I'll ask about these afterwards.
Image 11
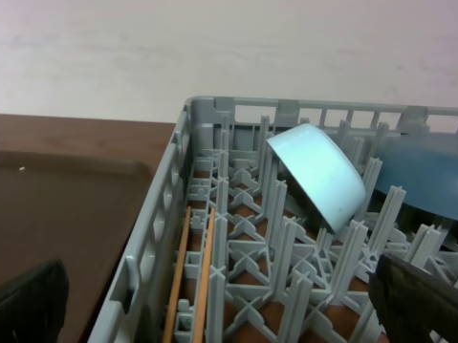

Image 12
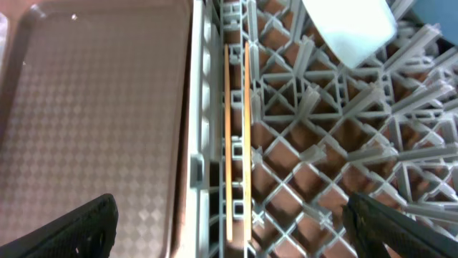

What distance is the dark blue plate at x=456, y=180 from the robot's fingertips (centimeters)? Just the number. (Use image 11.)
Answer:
27.6
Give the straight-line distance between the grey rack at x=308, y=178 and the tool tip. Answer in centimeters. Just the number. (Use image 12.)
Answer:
20.6
